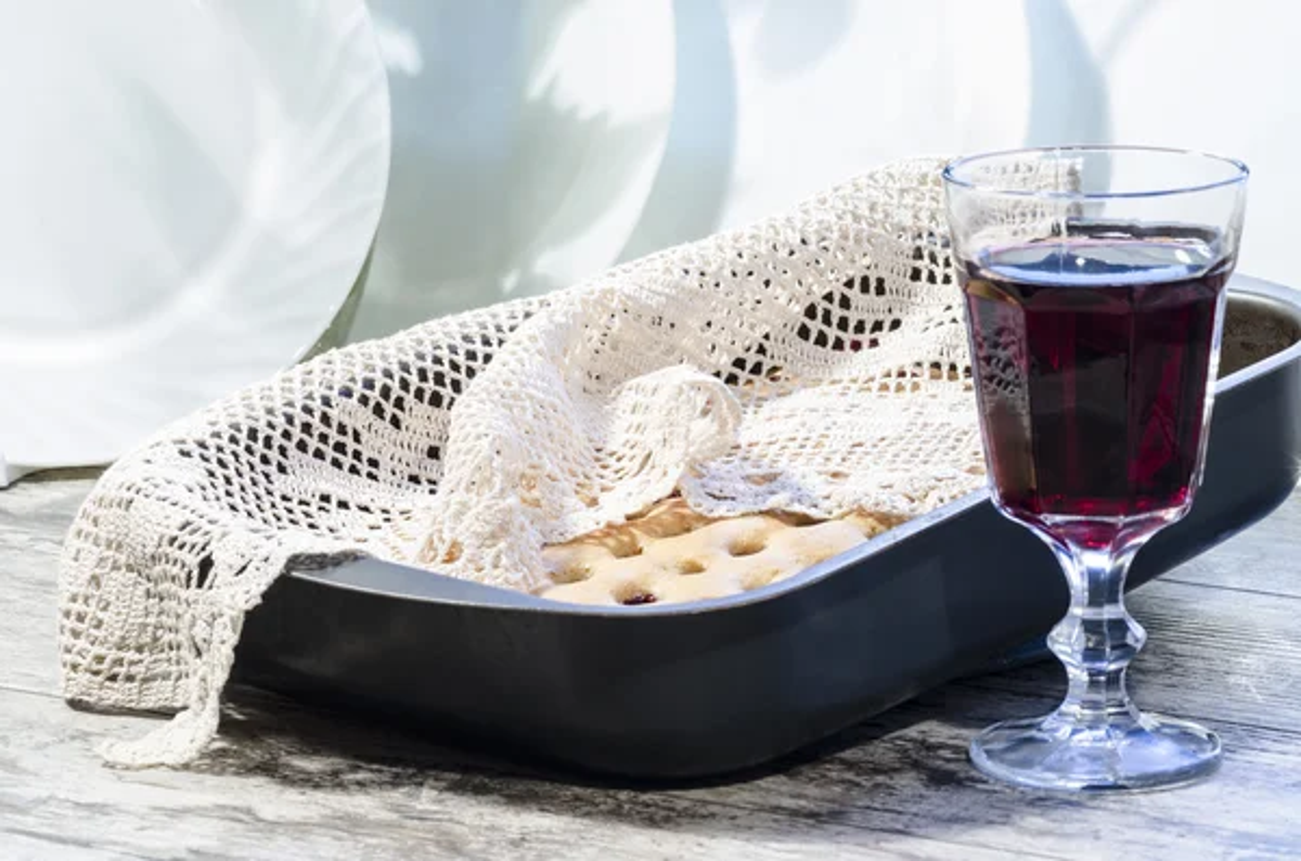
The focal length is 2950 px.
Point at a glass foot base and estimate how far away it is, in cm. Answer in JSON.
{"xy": [1096, 753], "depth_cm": 77.2}
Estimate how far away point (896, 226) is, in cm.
98.5
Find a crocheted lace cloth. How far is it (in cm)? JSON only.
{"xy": [536, 441], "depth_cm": 88.5}
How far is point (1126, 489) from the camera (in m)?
0.741
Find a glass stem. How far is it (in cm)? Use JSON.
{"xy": [1096, 634], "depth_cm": 76.6}
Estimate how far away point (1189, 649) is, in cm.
87.4
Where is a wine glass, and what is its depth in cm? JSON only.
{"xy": [1096, 410], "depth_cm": 73.5}
